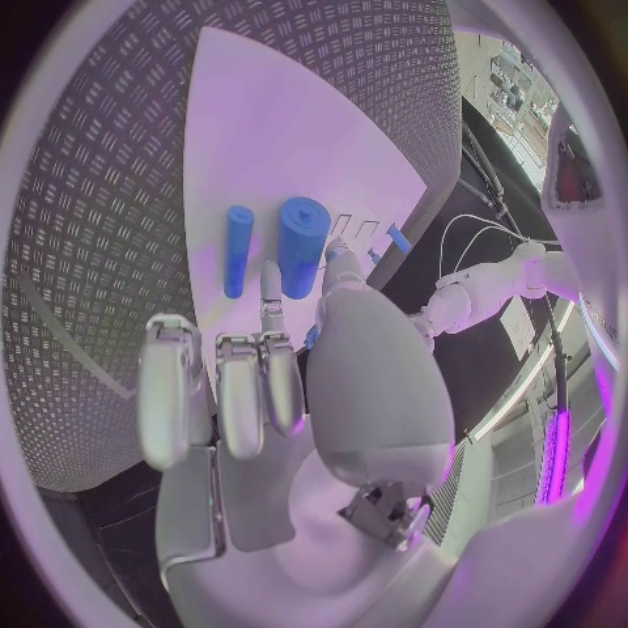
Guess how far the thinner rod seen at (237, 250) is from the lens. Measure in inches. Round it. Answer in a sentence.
The camera is separated from the thinner rod seen at (237, 250) by 4 inches.

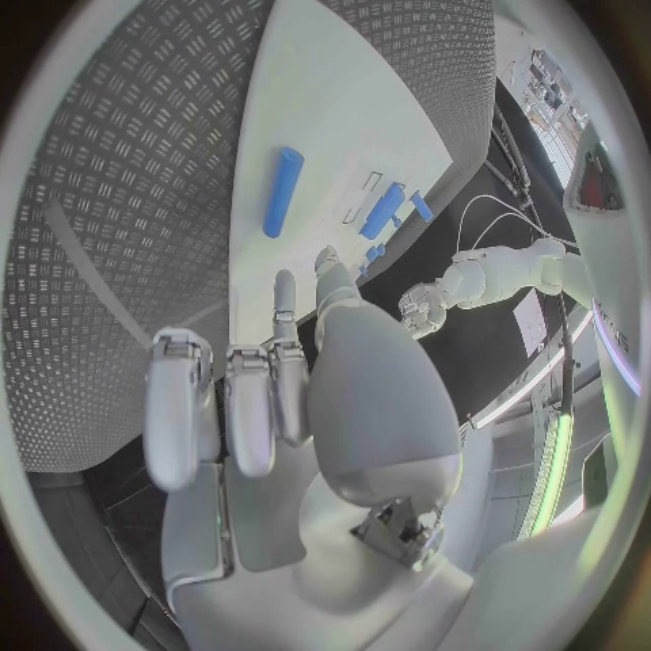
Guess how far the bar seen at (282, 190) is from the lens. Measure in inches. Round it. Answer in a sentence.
The camera is separated from the bar seen at (282, 190) by 4 inches.

